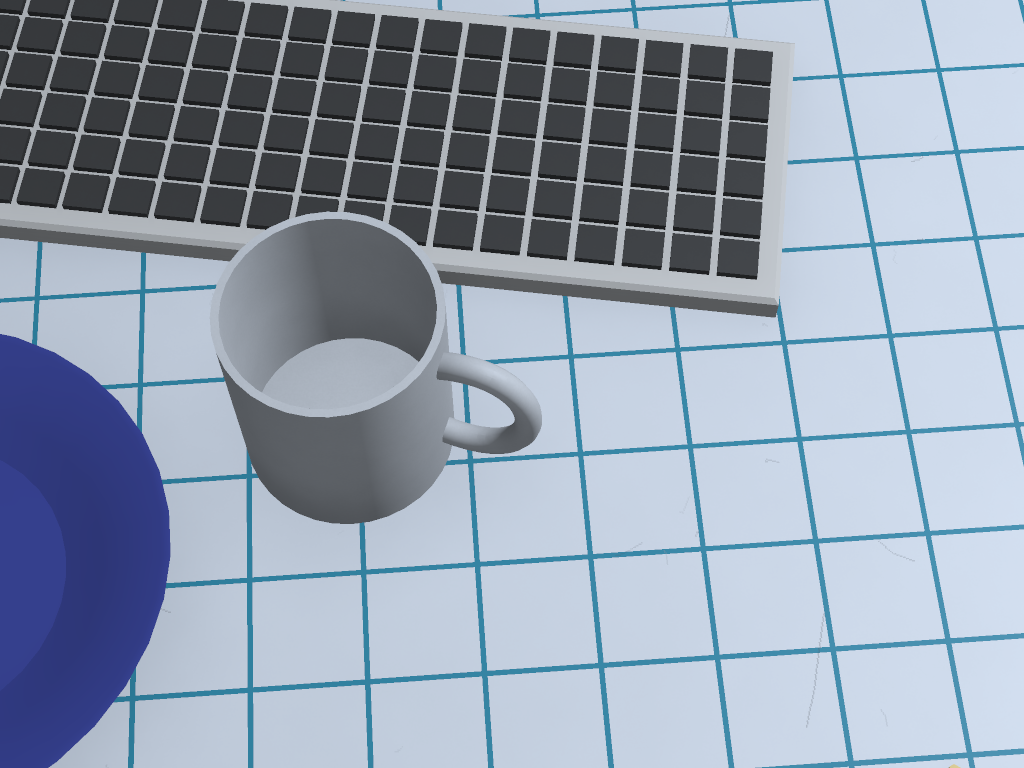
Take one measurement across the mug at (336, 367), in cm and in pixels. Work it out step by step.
Actual size ≈ 8.4 cm
Opposite edges: (237, 418), (445, 313)
Size in pixels = sqrt((445 - 237)^2 + (418 - 313)^2) = 233 px
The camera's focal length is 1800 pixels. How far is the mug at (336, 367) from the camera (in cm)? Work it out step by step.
Distance = focal length * actual size / size in pixels = 1800 * 8.4 / 233 = 64.9 cm
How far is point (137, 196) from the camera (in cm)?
73.3
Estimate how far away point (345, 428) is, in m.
0.612
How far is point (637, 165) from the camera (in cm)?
73.8
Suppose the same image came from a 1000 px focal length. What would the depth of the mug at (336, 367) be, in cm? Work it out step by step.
Distance = focal length * actual size / size in pixels = 1000 * 8.4 / 233 = 36.1 cm
